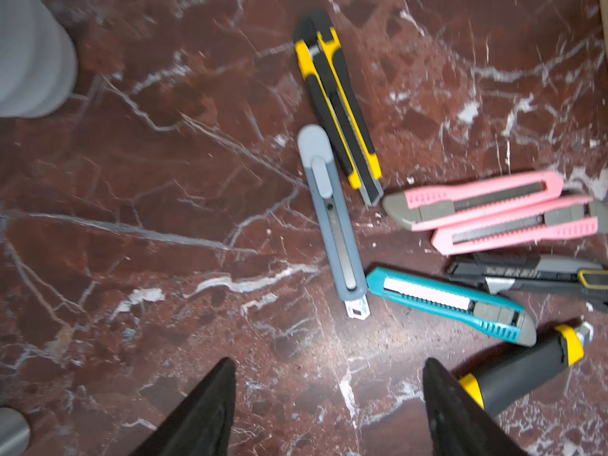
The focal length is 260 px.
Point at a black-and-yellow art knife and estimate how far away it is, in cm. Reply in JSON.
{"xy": [322, 62], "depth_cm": 21.4}
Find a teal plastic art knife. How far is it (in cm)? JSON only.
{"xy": [492, 313], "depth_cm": 22.7}
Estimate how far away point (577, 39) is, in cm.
23.2
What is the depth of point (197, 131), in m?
0.23
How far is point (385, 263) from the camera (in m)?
0.24
